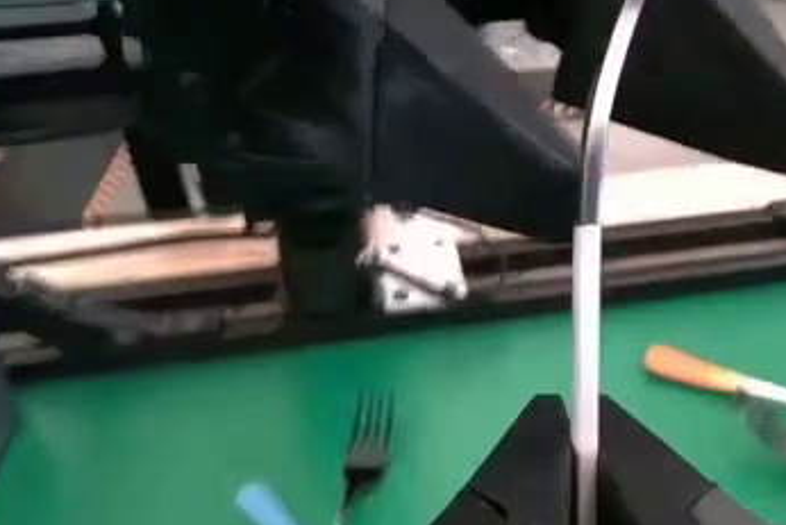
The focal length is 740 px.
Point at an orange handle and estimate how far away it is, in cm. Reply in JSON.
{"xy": [671, 364], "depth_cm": 42.8}
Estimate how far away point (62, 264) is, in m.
0.507
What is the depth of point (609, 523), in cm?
7.6
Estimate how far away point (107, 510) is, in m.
0.352
